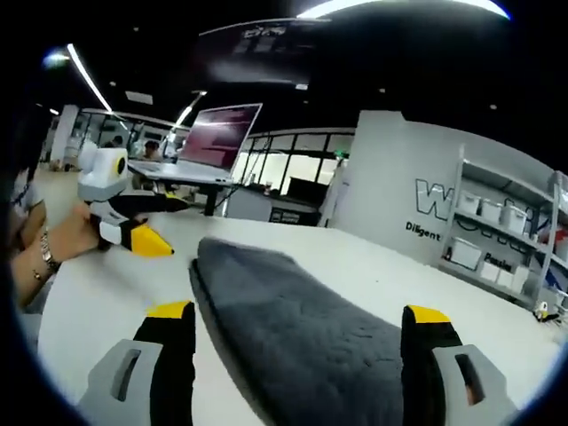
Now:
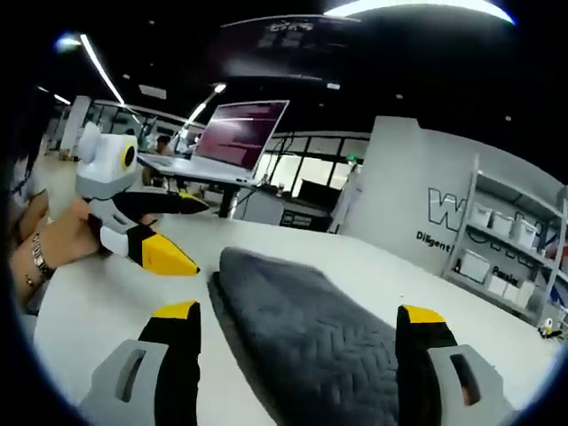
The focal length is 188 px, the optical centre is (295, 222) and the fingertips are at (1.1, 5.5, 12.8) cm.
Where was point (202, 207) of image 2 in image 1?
[185, 205]
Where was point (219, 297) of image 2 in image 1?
[198, 282]
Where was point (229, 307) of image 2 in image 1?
[208, 292]
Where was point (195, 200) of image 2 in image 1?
[179, 199]
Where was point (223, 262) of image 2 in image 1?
[201, 249]
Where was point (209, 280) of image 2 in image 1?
[190, 267]
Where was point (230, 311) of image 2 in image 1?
[208, 296]
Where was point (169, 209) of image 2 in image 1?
[156, 208]
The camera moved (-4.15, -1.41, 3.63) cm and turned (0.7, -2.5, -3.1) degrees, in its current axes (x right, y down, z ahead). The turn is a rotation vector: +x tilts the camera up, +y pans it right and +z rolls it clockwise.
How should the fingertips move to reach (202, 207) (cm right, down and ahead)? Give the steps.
Same point in image 1: (185, 205)
Lens distortion: too large to triangulate
Estimated depth ≈ 25.9 cm
Right of the camera ≈ -14.0 cm
Down from the camera ≈ -2.3 cm
From the fingertips = (right, down, depth) - fingertips = (-14.0, -2.3, 25.9) - (1.1, 5.5, 12.8) = (-15.1, -7.8, 13.1) cm
Would the fingertips close on that exact spot? no
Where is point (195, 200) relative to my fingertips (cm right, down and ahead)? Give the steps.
Same point in image 1: (179, 199)
Lens distortion: too large to triangulate
Estimated depth ≈ 24.8 cm
Right of the camera ≈ -14.7 cm
Down from the camera ≈ -3.3 cm
From the fingertips = (right, down, depth) - fingertips = (-14.7, -3.3, 24.8) - (1.1, 5.5, 12.8) = (-15.8, -8.8, 12.0) cm
Would the fingertips close on that exact spot? no
